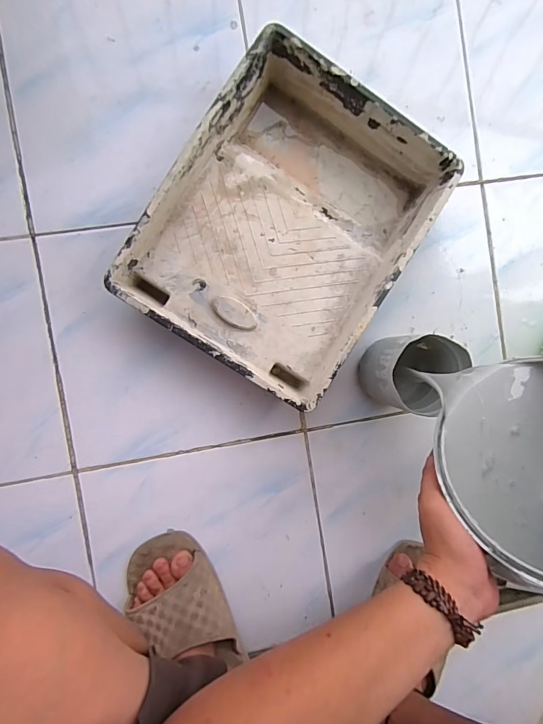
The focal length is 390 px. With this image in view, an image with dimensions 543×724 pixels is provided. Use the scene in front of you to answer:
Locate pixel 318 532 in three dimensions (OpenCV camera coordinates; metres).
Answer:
(0.064, 0.232, 0.527)

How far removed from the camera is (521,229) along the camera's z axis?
21.73 inches

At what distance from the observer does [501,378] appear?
345 millimetres

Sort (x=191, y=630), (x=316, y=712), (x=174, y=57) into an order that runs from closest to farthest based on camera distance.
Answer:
1. (x=316, y=712)
2. (x=191, y=630)
3. (x=174, y=57)

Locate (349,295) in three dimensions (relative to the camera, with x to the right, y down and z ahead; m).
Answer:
(0.099, -0.085, 0.493)

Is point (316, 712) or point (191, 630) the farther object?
point (191, 630)

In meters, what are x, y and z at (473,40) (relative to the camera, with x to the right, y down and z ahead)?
(0.288, -0.459, 0.553)

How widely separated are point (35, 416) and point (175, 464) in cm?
18.9

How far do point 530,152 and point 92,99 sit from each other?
0.603 m

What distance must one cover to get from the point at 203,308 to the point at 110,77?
332 mm

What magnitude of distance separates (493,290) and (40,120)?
64.5 cm

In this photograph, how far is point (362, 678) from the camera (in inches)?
9.95

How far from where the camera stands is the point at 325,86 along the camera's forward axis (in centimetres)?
46.9

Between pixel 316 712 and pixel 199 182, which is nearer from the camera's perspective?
pixel 316 712

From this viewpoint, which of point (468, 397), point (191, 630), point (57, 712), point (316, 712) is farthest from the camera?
point (191, 630)

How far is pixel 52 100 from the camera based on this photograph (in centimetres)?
49.3

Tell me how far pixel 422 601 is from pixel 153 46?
0.681 meters

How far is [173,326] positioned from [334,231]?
0.779ft

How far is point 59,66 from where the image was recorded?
1.636 feet

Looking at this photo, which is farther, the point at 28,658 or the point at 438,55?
the point at 438,55

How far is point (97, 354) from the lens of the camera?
49.3 cm

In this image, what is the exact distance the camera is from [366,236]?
51.7 cm

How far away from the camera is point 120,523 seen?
50.2cm
